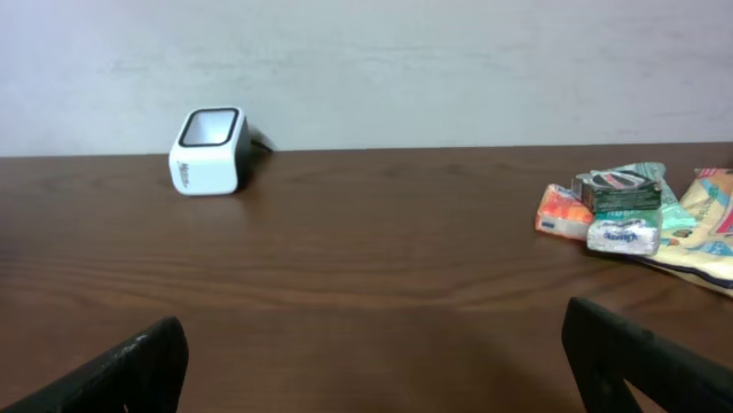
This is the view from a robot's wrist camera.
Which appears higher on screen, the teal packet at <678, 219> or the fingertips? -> The teal packet at <678, 219> is higher in the frame.
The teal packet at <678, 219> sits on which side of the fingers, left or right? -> Right.
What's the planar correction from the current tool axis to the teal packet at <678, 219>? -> Move the gripper 30.8 cm right and 9.2 cm down.
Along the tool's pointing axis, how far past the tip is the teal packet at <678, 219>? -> Something like 25.3 cm.
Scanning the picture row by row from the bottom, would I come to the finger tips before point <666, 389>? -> No.
